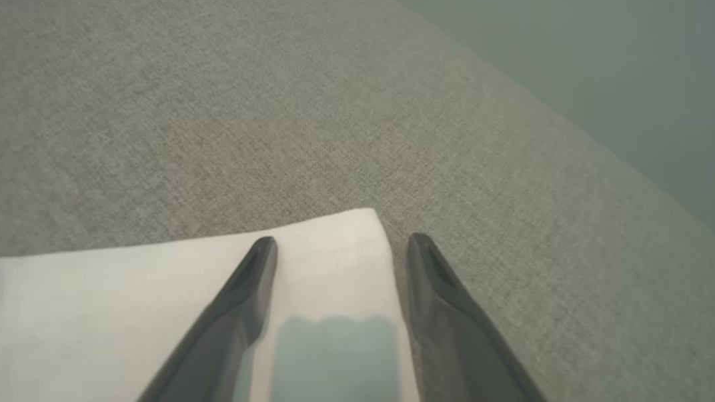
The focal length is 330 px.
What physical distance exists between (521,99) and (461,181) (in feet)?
0.218

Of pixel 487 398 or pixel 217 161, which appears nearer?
pixel 487 398

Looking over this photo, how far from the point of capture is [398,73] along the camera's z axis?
170 mm

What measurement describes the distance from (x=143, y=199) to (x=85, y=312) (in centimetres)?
4.4

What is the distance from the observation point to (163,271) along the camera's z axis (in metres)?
0.107

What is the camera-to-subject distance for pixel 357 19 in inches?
7.65

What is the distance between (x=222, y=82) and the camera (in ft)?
0.514

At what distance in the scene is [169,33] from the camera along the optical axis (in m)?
0.174

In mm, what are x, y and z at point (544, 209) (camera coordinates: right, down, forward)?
(74, 4, 134)

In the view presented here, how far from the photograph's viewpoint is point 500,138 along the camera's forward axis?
152 mm

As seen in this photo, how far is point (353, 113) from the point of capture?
15.2 centimetres

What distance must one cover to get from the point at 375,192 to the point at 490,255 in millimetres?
48

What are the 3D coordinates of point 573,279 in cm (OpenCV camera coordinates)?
(7.7, 2.8, 11.9)

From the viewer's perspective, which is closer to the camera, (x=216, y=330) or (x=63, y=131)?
(x=216, y=330)

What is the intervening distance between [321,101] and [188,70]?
0.069 metres

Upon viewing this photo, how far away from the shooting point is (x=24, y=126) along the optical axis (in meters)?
0.137

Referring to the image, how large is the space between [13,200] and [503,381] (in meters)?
0.177

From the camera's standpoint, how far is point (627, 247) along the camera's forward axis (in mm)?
129

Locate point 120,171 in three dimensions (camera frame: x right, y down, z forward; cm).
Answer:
(-9.6, -1.2, 12.7)

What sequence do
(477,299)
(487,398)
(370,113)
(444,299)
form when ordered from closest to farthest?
1. (487,398)
2. (444,299)
3. (477,299)
4. (370,113)

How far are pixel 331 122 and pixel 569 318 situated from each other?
118 millimetres

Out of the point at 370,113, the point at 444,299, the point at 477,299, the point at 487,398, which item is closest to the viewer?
the point at 487,398

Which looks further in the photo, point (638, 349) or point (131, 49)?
point (131, 49)
